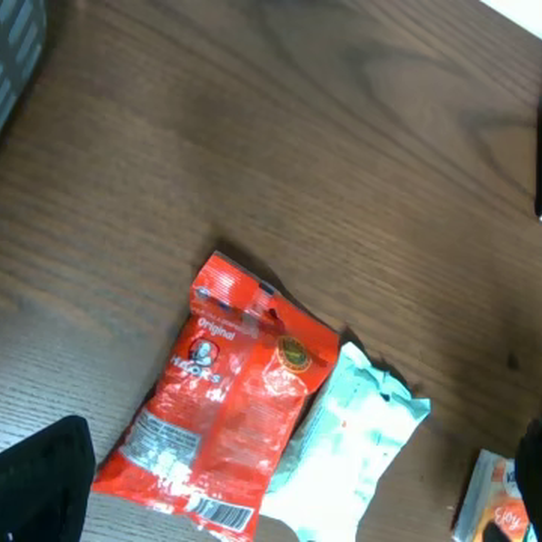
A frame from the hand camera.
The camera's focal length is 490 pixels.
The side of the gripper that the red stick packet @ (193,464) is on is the left.
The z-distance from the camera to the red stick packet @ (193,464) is 297 mm.
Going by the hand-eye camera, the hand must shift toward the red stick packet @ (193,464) down.
